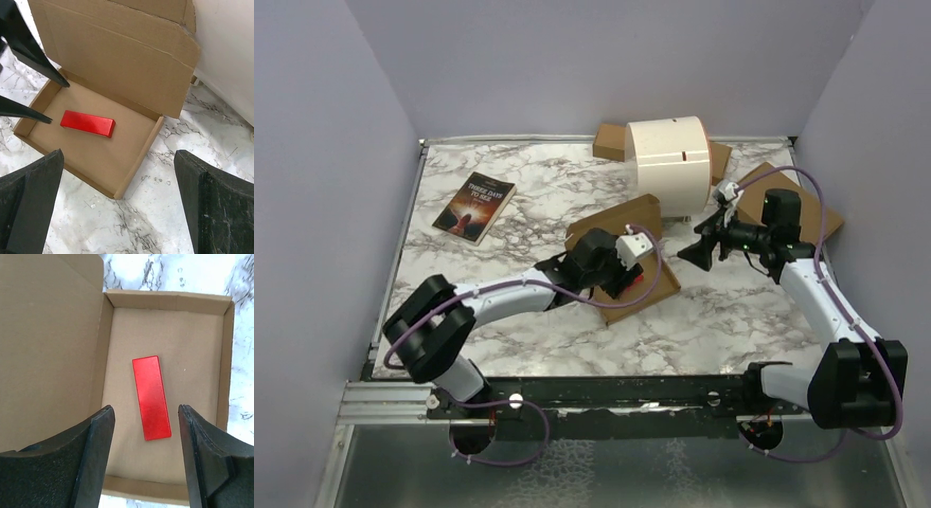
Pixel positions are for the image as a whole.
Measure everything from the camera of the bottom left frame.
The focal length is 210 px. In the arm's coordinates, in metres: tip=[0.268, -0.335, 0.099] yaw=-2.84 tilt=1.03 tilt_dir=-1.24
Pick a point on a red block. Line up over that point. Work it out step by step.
Red block: pixel (151, 397)
Spot straight below the gripper: (152, 411)
Offset right in the image ≈ -0.001 m
Offset up in the image ≈ 0.015 m
Image right, in the arm's axes = (cos(yaw), sin(yaw)) = (cos(-2.84), sin(-2.84)) = (-0.955, -0.297)
Image up, in the arm's axes = (-sin(yaw), cos(yaw)) = (0.297, -0.955)
Move = offset right × image right + offset up × image up = -0.001 × (-0.955, -0.297) + 0.015 × (0.297, -0.955) = (0.005, -0.014) m
Goal = tip + move = (0.268, -0.335) + (0.005, -0.014) = (0.273, -0.349) m
Distance to move = √(0.005² + (-0.014)²) = 0.015 m
Lined up already (within 0.02 m)? 0.015 < 0.02, so yes
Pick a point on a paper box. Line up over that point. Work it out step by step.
Paper box: pixel (197, 349)
Spot straight below the gripper: (152, 411)
Offset right in the image ≈ 0.050 m
Offset up in the image ≈ 0.069 m
Image right, in the arm's axes = (cos(yaw), sin(yaw)) = (cos(-2.84), sin(-2.84)) = (-0.955, -0.297)
Image up, in the arm's axes = (-sin(yaw), cos(yaw)) = (0.297, -0.955)
Move = offset right × image right + offset up × image up = 0.050 × (-0.955, -0.297) + 0.069 × (0.297, -0.955) = (-0.027, -0.081) m
Goal = tip + move = (0.268, -0.335) + (-0.027, -0.081) = (0.241, -0.416) m
Distance to move = √((-0.027)² + (-0.081)²) = 0.085 m
Lined up already (within 0.02 m)? 0.085 ≥ 0.02, so no
